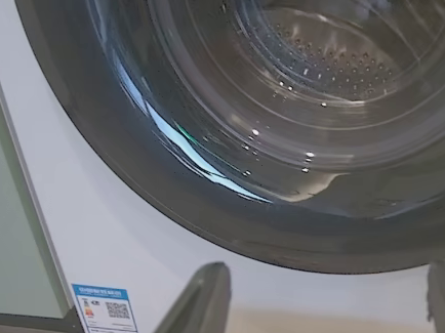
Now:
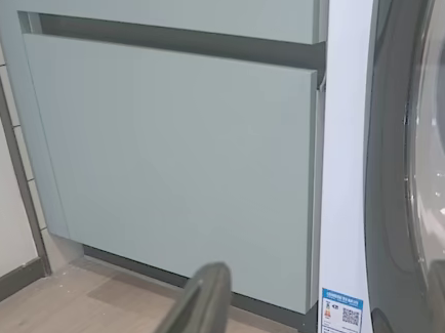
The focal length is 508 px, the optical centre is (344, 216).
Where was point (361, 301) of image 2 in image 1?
[123, 290]
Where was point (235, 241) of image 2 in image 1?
out of view
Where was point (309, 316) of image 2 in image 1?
[70, 319]
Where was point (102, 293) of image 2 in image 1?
out of view
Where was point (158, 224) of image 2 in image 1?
out of view
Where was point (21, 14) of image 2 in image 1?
out of view
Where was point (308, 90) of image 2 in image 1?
out of view
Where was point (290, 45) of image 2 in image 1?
out of view
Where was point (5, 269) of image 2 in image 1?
out of view
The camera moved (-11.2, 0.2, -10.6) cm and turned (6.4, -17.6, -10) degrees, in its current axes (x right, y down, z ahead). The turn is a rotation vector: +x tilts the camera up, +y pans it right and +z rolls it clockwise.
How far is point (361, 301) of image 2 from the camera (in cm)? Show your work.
Same point in image 1: (123, 290)
Lens distortion: small
Corrected for the turn = (123, 290) rotated by (-6.4, 17.6, 10) degrees = (275, 316)
Disparity in x = 275 - 361 = -86 px
Pixels from centre = 275 - 344 = -69 px
Depth = (focal length · move right - pixels from centre · move ahead) / disparity = (508 · (-11.2) - (-69) · (-10.6)) / (-86) = (-5689.6 - 731.4) / (-86) = -6421 / (-86) = 74.7 cm
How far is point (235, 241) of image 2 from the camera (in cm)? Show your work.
Same point in image 1: out of view, so can't triangulate
Depth by eye ≈ 80.4 cm
